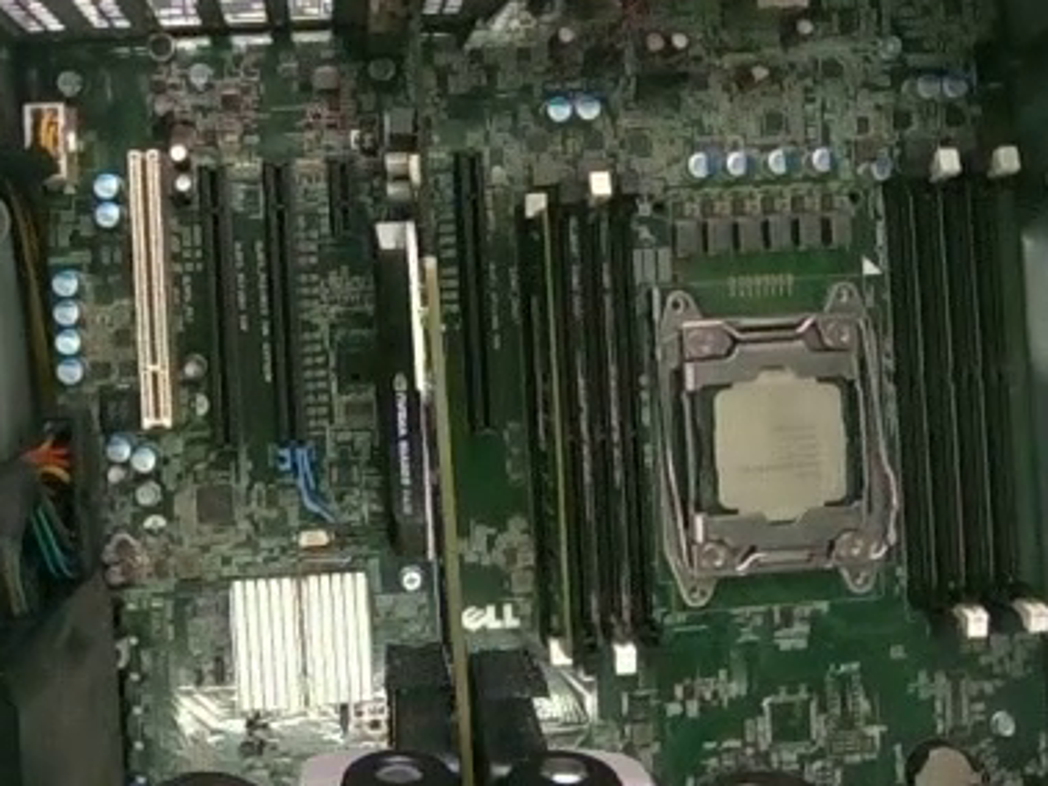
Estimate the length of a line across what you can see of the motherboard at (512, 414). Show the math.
Real span ≈ 30.3 cm
Endpoints: (104, 443), (1022, 378)
Apparent span = √((1022 - 104)² + (443 - 378)²) = 920 px
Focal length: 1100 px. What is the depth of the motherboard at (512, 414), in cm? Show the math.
Distance = focal length · real span / apparent span = 1100 · 30.3 / 920 = 36.2 cm
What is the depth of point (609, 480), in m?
0.35
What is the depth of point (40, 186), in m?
0.34
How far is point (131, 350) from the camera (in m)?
0.35
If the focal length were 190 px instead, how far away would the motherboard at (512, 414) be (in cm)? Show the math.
Distance = focal length · real span / apparent span = 190 · 30.3 / 920 = 6.3 cm
